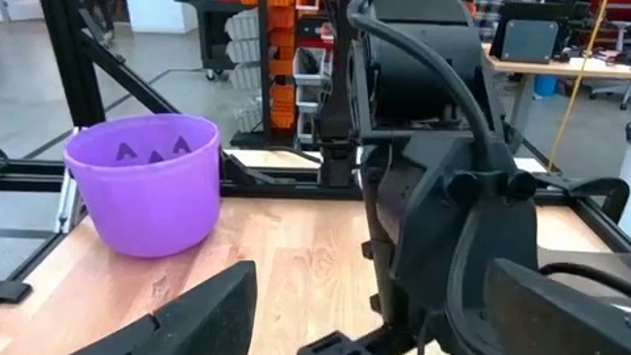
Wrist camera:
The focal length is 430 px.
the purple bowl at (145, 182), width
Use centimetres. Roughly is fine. 15
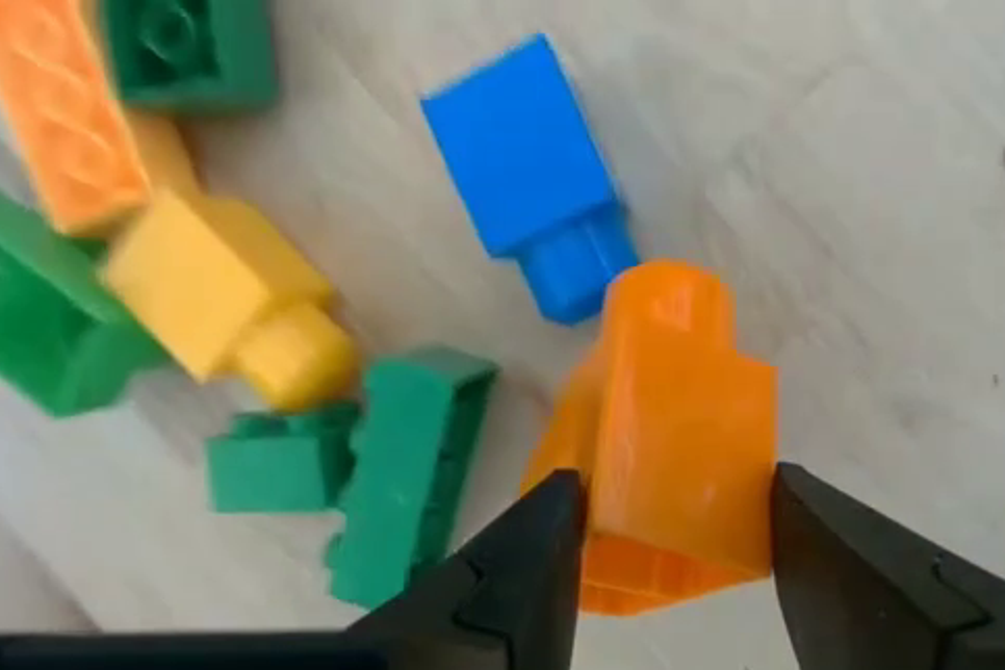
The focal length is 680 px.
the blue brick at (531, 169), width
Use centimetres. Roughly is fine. 3
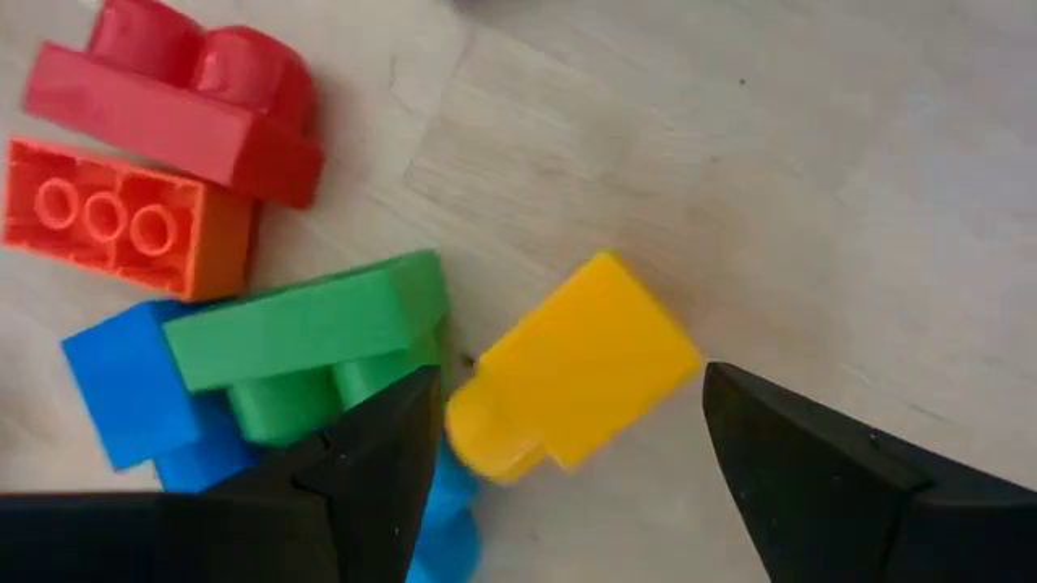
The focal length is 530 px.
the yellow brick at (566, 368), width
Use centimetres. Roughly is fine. 3
